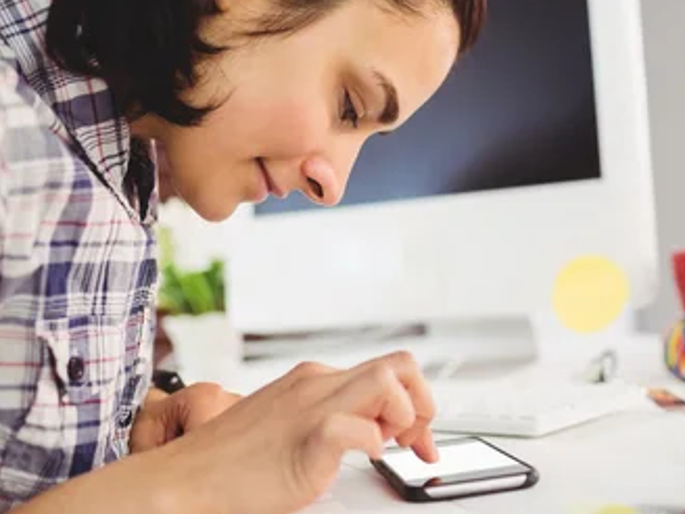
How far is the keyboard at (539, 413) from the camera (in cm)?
74.8
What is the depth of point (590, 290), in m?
1.033
